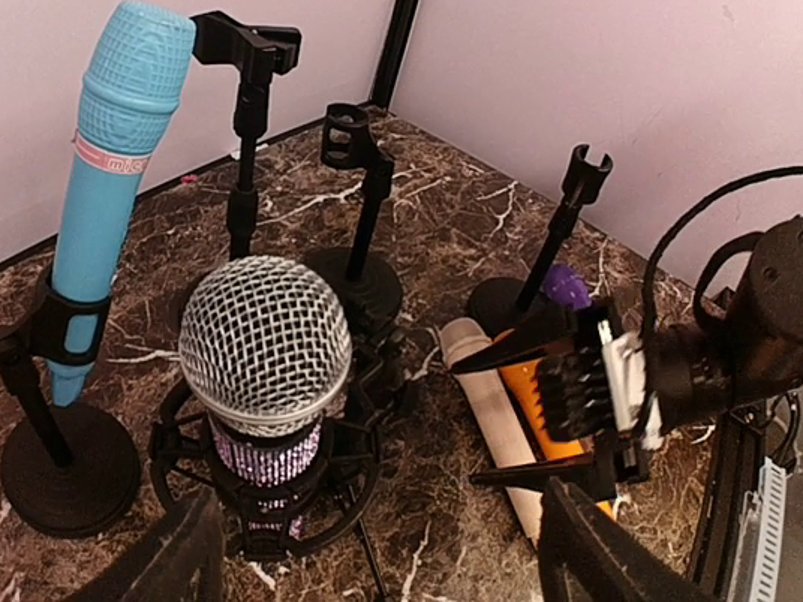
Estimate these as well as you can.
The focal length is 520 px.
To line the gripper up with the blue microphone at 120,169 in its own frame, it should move 11 centimetres to the left and 3 centimetres up.
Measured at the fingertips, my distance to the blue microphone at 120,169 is 18 centimetres.
